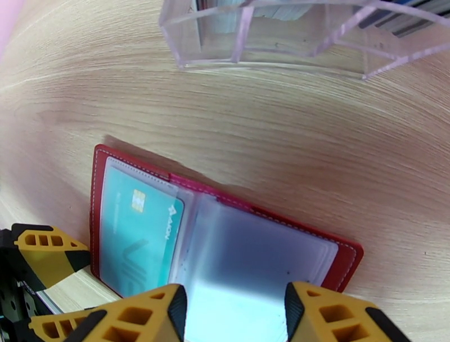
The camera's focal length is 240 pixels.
From the tips of the fingers, how far is it to the teal-blue credit card? Give it in cm.

The teal-blue credit card is 6.5 cm away.

Give the up/down error between the gripper's forward axis and the card holder at 163,227, measured in the wrist camera view. Give it in cm.

The card holder at 163,227 is 0.9 cm up.

How much left-right adjustment before the fingers are lined up with the card holder at 163,227? Give it in cm.

Best guess: 3.7 cm to the left.

Ignoring left-right and up-down, how far ahead of the fingers along the approach axis is the card holder at 163,227? Give it in cm.

3.3 cm.

